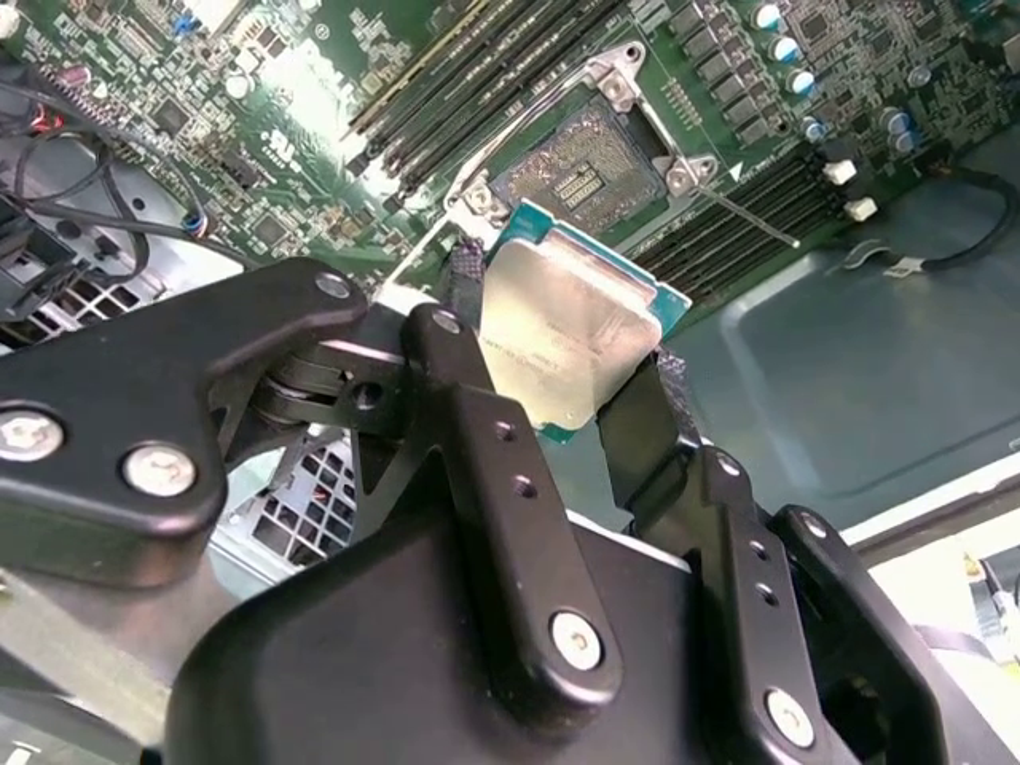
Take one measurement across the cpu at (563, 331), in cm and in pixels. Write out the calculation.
Actual size ≈ 4.1 cm
Edge pixels: (484, 282), (630, 374)
Size in the image = √((630 - 484)² + (374 - 282)²) = 173 px
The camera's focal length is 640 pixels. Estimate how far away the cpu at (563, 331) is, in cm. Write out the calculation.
Depth = focal length × actual size / size in the image = 640 × 4.1 / 173 = 15.2 cm
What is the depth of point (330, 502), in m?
0.350
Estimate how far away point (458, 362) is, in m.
0.101
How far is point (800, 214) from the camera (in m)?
0.274
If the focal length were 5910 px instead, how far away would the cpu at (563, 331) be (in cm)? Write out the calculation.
Depth = focal length × actual size / size in the image = 5910 × 4.1 / 173 = 140.1 cm
